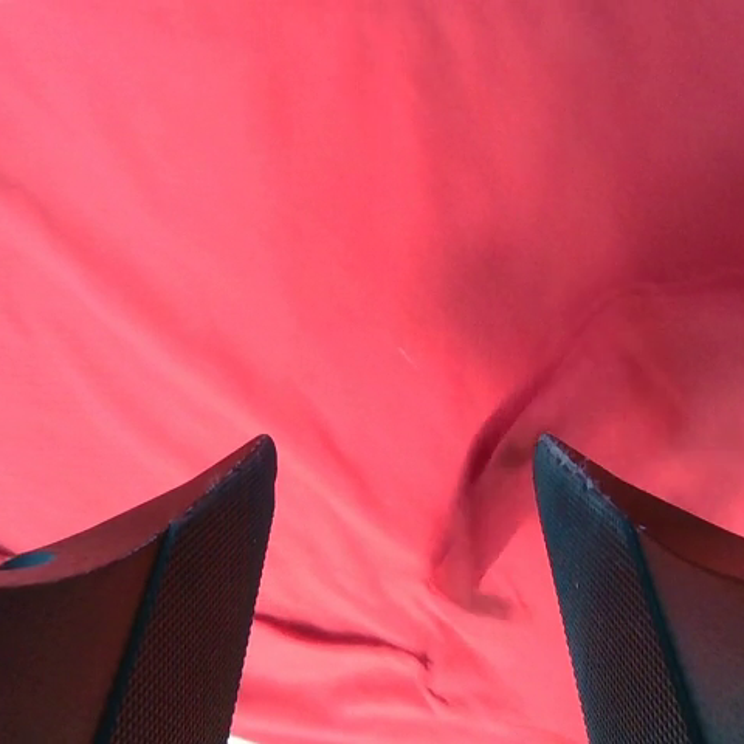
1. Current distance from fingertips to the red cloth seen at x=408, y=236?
5.8 centimeters
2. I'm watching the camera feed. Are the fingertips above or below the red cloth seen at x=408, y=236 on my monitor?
below
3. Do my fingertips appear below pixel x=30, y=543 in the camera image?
no
